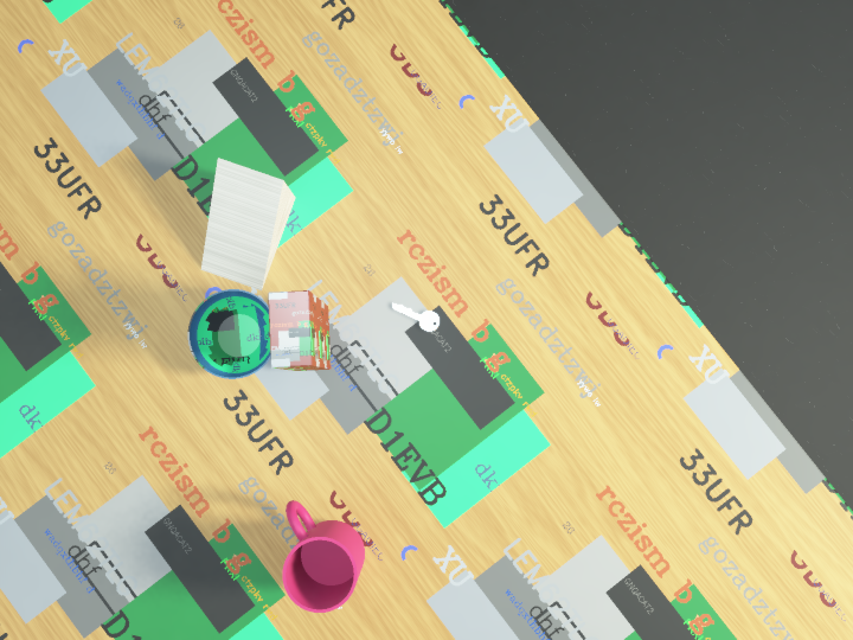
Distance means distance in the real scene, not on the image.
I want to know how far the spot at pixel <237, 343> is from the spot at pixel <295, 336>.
178 millimeters

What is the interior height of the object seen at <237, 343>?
32 millimeters

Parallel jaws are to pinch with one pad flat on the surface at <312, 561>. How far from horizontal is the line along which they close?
90°

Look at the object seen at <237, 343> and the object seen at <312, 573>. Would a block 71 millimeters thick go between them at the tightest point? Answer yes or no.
yes

